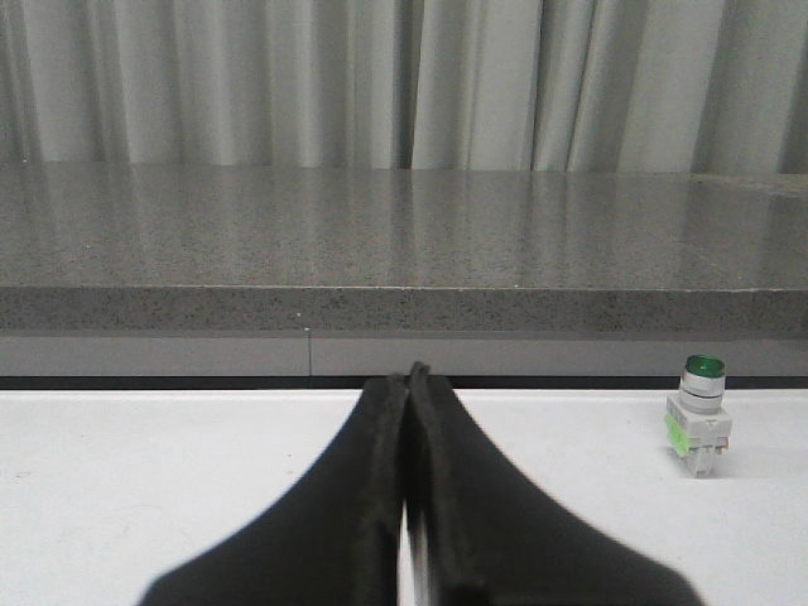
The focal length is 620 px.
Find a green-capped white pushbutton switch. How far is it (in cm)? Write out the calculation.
Pixel: (697, 422)
Endpoints: (689, 357), (705, 474)
Size in the image = sqrt((705 - 689)^2 + (474 - 357)^2) = 118 px
Physical size: about 8.2 cm
Depth = focal length * physical size / size in the image = 620 * 8.2 / 118 = 43.1 cm
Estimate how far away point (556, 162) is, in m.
1.122
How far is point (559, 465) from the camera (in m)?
0.443
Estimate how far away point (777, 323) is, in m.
0.528
